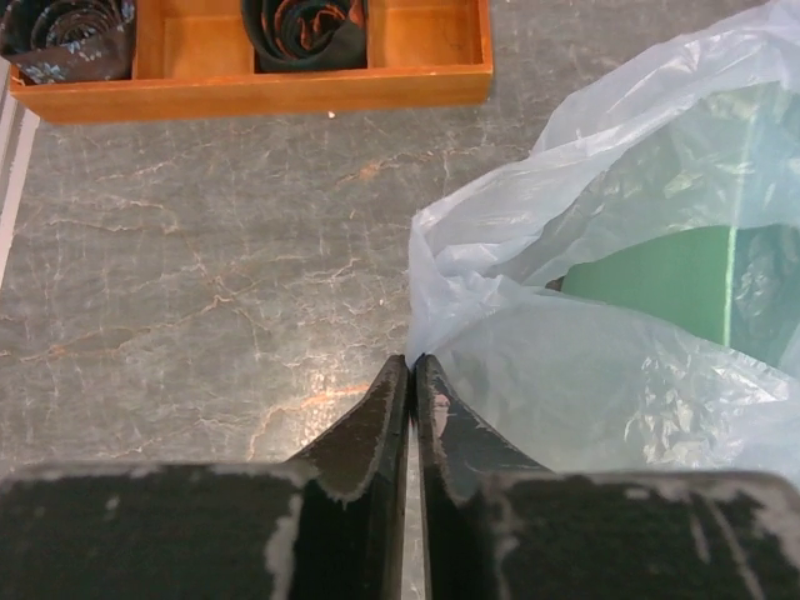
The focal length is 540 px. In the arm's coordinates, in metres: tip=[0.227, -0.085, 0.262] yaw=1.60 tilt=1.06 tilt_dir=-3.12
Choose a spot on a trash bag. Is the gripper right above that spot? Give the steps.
Trash bag: at (754, 131)
Spot straight below the gripper: (406, 388)
Error right in the picture: about 0.118 m
Error up in the picture: about 0.082 m
Picture right, in the arm's axes = (cos(yaw), sin(yaw)) = (cos(1.60), sin(1.60)) = (-0.029, 1.000)
Picture up, in the arm's axes = (-sin(yaw), cos(yaw)) = (-1.000, -0.029)
Move = error right * picture right + error up * picture up = 0.118 * (-0.029, 1.000) + 0.082 * (-1.000, -0.029) = (-0.085, 0.116) m
New position = tip + move = (0.227, -0.085) + (-0.085, 0.116) = (0.142, 0.031) m
Length of the move = sqrt((-0.085)^2 + 0.116^2) = 0.144 m
Lined up (within 0.02 m)? 0.144 >= 0.02, so no
